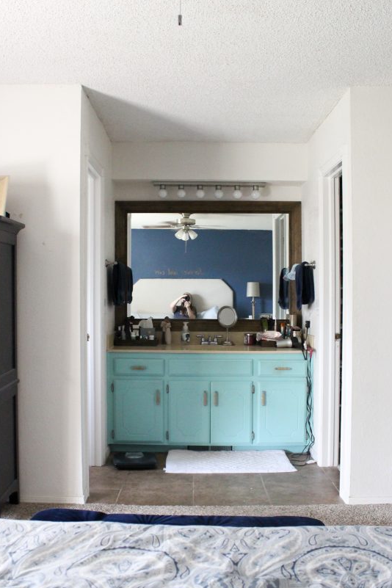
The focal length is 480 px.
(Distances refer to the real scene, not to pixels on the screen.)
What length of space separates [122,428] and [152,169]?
7.13 ft

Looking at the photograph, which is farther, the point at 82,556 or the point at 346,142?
the point at 346,142

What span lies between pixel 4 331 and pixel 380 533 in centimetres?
222

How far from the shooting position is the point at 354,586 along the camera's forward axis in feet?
3.63

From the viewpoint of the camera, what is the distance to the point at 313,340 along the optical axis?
392cm

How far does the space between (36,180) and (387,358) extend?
2429 mm

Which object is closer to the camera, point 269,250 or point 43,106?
point 43,106

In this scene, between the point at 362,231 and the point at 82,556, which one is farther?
the point at 362,231

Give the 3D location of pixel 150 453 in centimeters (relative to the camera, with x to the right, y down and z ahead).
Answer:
(-36, 128, 381)

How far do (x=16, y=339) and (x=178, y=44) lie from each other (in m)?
1.92

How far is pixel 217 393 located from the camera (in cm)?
388

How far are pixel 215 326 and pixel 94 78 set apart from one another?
93.5 inches

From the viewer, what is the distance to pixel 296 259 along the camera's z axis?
14.3 ft

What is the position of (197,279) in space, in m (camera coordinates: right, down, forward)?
(0.01, -0.13, 4.48)

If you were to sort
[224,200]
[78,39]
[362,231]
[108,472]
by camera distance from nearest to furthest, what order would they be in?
[78,39]
[362,231]
[108,472]
[224,200]

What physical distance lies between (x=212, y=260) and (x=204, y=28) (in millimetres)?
2361

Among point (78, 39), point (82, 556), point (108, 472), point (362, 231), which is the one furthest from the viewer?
point (108, 472)

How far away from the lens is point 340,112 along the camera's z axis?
317 cm

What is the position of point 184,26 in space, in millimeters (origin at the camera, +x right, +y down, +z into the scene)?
(-55, -1273, 2331)

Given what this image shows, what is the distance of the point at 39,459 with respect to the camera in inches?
116

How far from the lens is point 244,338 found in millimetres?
4359

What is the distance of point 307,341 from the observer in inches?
161

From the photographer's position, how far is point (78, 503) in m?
2.93
